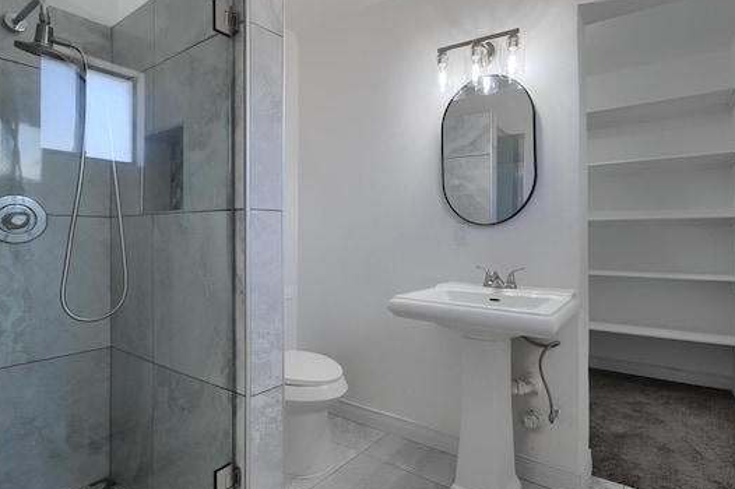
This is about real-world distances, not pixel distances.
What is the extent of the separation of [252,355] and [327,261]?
1377 millimetres

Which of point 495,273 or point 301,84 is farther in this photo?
point 301,84

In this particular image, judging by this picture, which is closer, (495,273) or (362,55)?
(495,273)

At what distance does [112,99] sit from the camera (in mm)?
1460

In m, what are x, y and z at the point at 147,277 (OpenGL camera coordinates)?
(-0.78, -0.11, -1.49)

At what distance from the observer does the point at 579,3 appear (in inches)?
66.1

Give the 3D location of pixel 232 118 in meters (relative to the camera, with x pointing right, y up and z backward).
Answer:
(-0.41, 0.39, -1.26)

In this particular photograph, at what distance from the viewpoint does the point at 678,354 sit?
9.70ft

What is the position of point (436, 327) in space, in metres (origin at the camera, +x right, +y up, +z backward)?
(0.37, -0.44, -2.14)

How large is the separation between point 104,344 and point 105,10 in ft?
4.08

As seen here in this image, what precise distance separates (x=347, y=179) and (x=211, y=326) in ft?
4.55

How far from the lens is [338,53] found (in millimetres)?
2532

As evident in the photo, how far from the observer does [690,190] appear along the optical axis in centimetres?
282

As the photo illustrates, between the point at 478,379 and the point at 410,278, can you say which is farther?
the point at 410,278

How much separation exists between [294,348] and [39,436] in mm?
1371

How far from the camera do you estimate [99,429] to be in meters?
1.67

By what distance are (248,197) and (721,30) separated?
3125 mm

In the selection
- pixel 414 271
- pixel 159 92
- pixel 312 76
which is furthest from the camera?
pixel 312 76

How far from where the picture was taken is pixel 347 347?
2523 millimetres

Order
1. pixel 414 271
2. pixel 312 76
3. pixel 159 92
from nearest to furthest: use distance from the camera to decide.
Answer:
pixel 159 92 → pixel 414 271 → pixel 312 76

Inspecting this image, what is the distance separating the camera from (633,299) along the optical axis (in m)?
3.11

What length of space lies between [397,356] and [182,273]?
52.4 inches

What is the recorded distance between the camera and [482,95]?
196 cm
